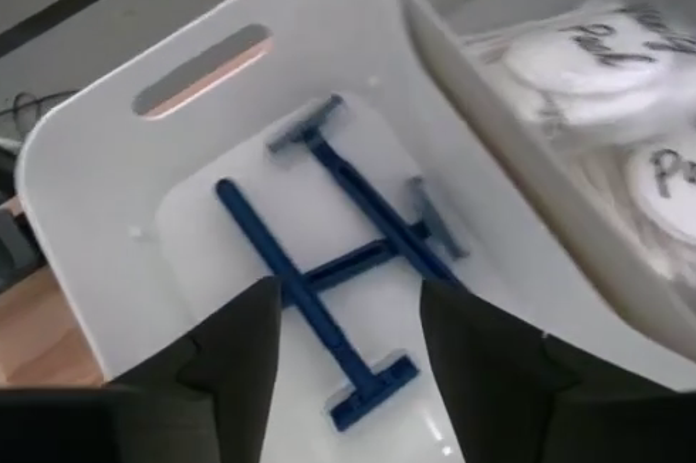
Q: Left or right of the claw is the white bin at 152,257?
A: left
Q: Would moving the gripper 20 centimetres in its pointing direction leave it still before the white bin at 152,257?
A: nope
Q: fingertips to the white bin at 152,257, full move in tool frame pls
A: 8.3 centimetres to the left, 3.1 centimetres down and 9.5 centimetres forward
